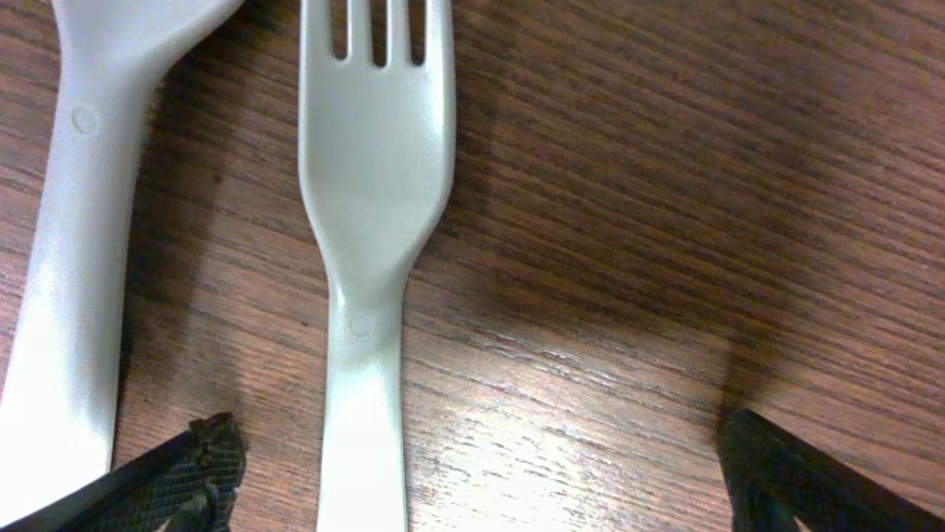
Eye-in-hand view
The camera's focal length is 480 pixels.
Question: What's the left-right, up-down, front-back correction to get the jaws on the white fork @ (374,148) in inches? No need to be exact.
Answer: 1 to the left, 2 up, 0 forward

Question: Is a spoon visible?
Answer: yes

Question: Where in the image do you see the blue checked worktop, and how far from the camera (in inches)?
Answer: blue checked worktop not found

